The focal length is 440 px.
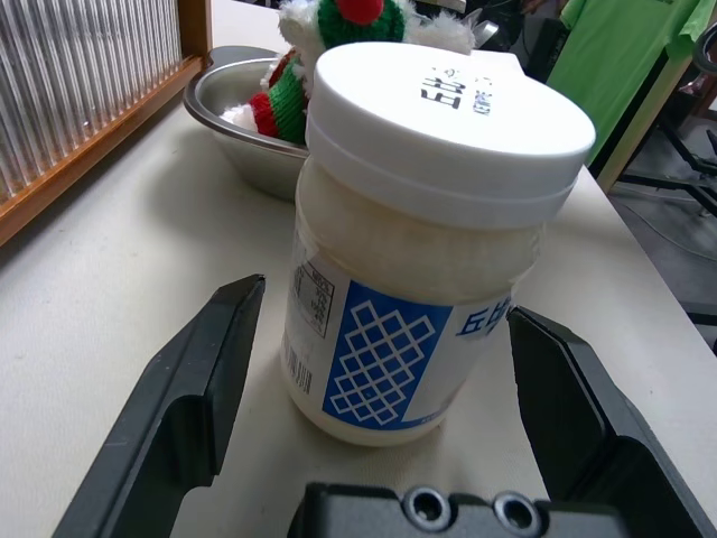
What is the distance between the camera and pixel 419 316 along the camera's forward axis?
9.2 cm

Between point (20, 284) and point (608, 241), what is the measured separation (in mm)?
286

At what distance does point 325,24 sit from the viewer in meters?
0.167

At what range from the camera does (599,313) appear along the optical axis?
20.4 centimetres

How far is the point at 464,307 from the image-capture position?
9.1 centimetres

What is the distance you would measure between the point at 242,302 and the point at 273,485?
5.8 cm

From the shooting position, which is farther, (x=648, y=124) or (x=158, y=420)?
(x=648, y=124)

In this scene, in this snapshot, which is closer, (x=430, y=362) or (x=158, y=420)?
(x=158, y=420)

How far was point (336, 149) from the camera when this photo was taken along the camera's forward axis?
3.09 inches

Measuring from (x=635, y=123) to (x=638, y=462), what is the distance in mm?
1018

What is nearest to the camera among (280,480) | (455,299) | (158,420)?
(158,420)

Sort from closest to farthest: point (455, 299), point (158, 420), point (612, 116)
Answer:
point (158, 420)
point (455, 299)
point (612, 116)

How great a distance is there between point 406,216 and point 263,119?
0.157 meters

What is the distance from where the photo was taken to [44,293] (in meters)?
0.157

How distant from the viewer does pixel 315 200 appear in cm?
9.1

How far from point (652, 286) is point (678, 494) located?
0.647ft

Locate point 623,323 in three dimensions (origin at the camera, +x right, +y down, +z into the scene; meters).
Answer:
(0.121, 0.024, 0.200)

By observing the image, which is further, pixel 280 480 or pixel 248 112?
pixel 248 112

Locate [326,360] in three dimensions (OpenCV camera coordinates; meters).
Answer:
(-0.008, 0.022, 0.110)

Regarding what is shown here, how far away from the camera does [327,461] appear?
0.129m

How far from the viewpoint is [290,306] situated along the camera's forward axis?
0.118 metres

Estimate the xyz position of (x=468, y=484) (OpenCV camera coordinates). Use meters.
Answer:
(0.033, 0.064, 0.130)

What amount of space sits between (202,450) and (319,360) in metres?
0.042
